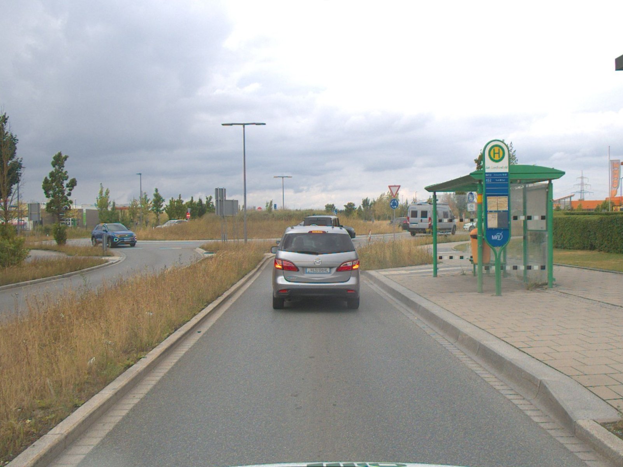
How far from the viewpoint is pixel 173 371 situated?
6964mm

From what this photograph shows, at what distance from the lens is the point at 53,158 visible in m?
41.1

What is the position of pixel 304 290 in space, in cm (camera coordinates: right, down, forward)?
(-13, 102, 1170)

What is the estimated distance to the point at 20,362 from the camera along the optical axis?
6.64 m

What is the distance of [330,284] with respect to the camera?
11727mm

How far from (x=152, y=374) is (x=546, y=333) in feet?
16.2

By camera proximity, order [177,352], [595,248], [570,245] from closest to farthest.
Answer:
[177,352] < [595,248] < [570,245]

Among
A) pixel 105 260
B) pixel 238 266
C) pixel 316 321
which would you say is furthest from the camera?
pixel 105 260

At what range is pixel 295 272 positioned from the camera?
38.7 ft

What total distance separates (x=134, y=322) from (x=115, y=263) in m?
23.1

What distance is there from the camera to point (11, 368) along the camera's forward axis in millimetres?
5719

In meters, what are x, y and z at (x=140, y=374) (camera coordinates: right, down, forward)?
(-1.71, 1.35, 6.32)

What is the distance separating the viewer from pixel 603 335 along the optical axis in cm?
765

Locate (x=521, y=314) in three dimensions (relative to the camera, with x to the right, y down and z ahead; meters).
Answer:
(3.26, 1.20, 9.71)

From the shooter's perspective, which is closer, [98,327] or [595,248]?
[98,327]

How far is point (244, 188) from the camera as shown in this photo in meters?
36.8

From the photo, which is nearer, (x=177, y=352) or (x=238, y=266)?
(x=177, y=352)

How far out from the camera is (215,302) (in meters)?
12.7

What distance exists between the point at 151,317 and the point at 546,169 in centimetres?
882

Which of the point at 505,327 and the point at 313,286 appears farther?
the point at 313,286

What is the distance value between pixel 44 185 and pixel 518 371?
130 ft

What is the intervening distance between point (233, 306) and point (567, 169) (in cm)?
740

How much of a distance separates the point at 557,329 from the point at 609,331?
65 cm
